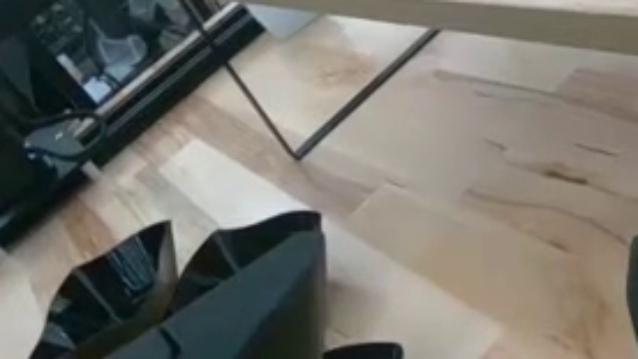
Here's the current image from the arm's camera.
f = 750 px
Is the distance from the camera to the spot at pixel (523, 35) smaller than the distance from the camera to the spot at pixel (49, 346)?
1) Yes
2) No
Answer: 1)
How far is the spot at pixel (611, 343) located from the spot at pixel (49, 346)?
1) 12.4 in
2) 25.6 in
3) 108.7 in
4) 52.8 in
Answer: 1)
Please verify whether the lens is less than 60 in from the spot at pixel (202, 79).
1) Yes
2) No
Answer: 1)
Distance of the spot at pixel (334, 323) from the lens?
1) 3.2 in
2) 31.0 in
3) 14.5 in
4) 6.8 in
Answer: 3)
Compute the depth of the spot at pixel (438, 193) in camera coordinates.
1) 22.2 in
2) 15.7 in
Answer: 2)
